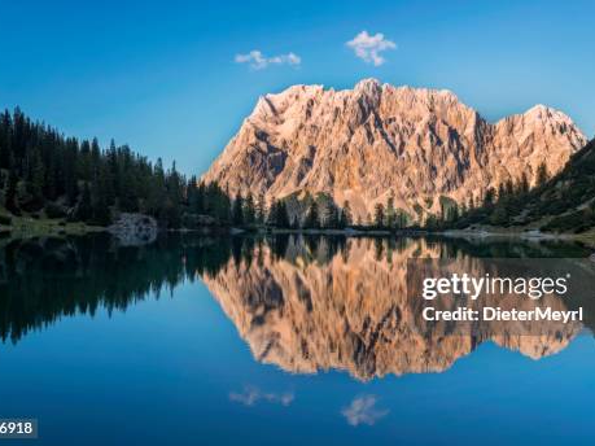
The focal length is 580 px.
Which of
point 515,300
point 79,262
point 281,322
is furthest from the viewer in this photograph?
point 79,262

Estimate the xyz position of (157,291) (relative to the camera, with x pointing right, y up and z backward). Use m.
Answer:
(-12.10, -5.91, -51.01)

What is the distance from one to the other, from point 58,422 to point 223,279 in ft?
136

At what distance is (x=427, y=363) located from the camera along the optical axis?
25081 mm

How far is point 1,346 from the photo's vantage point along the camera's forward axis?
2832cm

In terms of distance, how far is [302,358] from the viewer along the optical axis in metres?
26.4

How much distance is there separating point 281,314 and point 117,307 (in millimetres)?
11675

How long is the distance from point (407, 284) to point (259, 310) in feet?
61.5

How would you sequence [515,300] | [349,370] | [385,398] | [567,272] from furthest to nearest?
[567,272] → [515,300] → [349,370] → [385,398]

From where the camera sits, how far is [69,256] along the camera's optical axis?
81834 millimetres

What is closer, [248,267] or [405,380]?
[405,380]

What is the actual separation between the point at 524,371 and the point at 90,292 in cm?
3509

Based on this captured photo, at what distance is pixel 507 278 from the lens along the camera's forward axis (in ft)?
187

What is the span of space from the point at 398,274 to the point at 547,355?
3804 cm

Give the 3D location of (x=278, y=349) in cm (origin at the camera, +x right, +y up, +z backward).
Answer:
(-93, -614, -2817)

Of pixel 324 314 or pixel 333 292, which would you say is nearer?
pixel 324 314

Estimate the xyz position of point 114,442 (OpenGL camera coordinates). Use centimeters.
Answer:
(-512, -618, -1660)

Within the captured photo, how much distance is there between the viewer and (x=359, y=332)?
32.1 m

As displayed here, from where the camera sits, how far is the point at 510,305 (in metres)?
40.9

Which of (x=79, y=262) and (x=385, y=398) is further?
(x=79, y=262)

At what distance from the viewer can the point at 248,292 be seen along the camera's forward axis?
49.4 metres

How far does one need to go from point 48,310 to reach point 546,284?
1572 inches

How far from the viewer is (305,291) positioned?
50784mm
